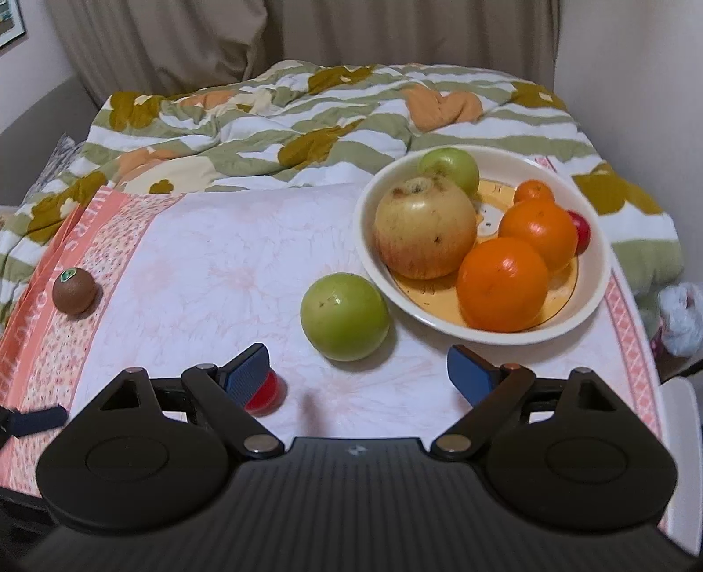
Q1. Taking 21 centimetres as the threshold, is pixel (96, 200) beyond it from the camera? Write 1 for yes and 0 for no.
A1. 1

